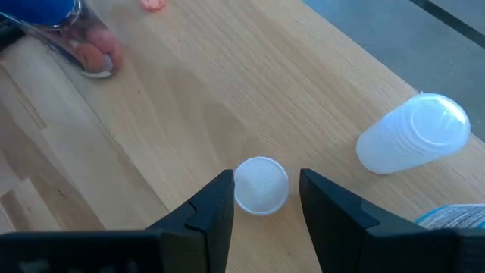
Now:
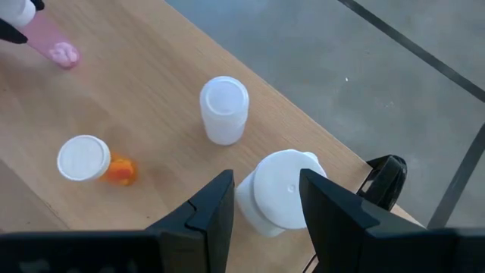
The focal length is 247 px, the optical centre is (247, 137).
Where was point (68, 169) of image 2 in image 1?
[249, 200]
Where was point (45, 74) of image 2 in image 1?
[179, 78]
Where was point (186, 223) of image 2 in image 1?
on the gripper
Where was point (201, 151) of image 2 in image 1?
[351, 178]
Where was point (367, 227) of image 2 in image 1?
on the gripper
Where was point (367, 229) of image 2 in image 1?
on the gripper
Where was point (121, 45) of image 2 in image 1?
[256, 49]
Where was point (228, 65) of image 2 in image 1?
[379, 77]
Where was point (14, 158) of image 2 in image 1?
[149, 167]
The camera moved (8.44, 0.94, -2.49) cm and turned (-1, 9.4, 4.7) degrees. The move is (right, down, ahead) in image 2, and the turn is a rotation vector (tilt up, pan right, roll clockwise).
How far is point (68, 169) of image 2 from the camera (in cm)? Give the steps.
In image 1: (249, 200)
Lens distortion: small
Corrected for the turn = (249, 200) rotated by (1, -9.4, -4.7) degrees = (213, 197)
Shift in x = 213 - 68 = 145 px
Pixels from centre = 213 - 247 = -34 px
Depth = (focal length * move right - pixels from centre * move ahead) / shift = (247 * 8.44 - (-34) * (-2.49)) / 145 = (2084.68 - 84.66) / 145 = 2000.02 / 145 = 13.8 cm
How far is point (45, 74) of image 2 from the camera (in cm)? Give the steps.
In image 1: (179, 78)
Lens distortion: small
Corrected for the turn = (179, 78) rotated by (1, -9.4, -4.7) degrees = (127, 77)
Shift in x = 127 - 45 = 82 px
Pixels from centre = 127 - 247 = -120 px
Depth = (focal length * move right - pixels from centre * move ahead) / shift = (247 * 8.44 - (-120) * (-2.49)) / 82 = (2084.68 - 298.8) / 82 = 1785.88 / 82 = 21.8 cm
